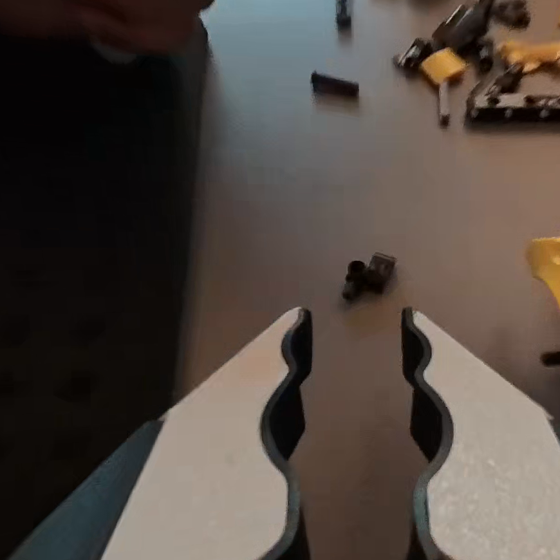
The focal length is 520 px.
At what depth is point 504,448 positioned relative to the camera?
0.079 m

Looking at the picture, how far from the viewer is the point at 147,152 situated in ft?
0.800

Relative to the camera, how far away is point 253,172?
253 mm

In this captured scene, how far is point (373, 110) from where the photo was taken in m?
0.262

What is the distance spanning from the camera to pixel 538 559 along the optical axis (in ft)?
0.194

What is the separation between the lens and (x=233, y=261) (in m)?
0.228

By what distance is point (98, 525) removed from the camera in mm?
75

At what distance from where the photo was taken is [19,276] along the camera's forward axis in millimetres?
210
